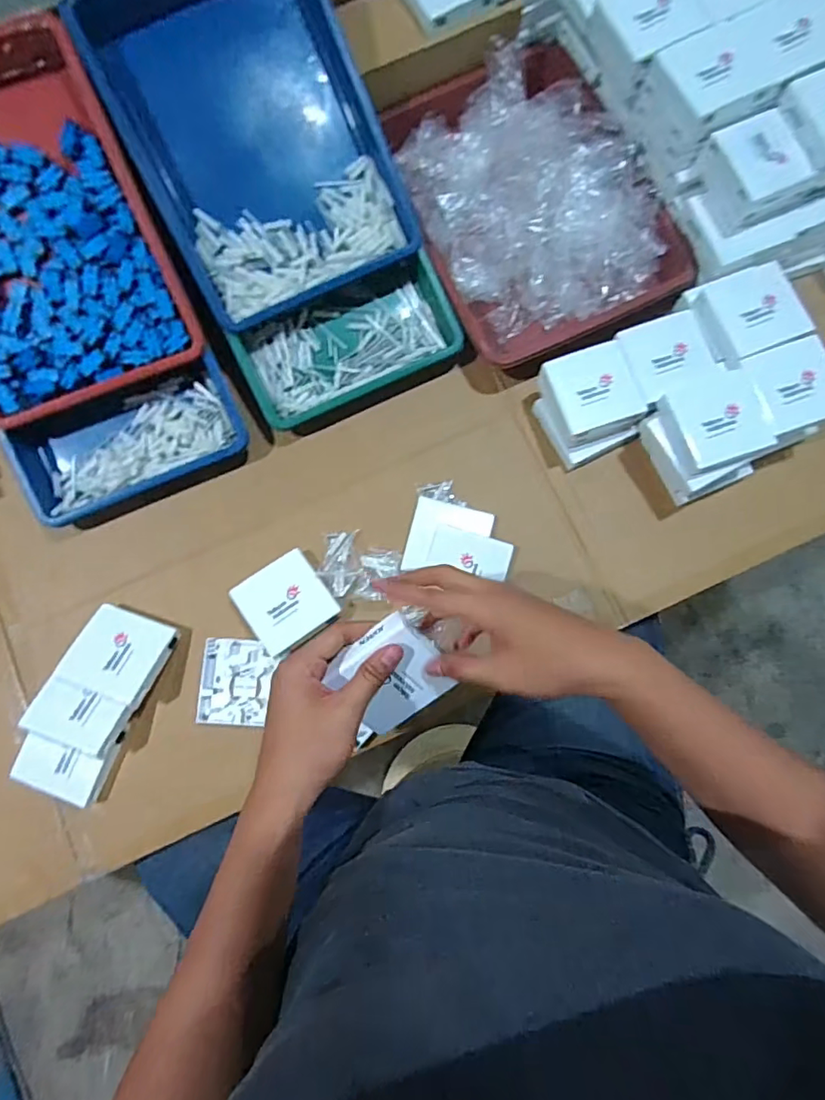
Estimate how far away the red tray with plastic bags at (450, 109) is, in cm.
63.3
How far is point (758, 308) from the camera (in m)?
0.544
